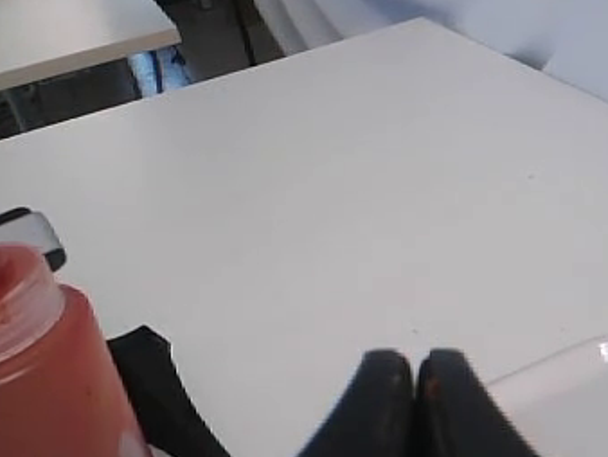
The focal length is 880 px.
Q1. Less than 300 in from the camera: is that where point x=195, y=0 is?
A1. Yes

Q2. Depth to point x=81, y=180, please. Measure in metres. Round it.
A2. 0.83 m

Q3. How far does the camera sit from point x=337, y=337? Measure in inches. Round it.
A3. 21 in

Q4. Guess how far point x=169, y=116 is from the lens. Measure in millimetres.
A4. 936 mm

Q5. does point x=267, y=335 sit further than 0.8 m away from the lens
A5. No

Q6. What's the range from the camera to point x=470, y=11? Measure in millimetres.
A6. 942 mm

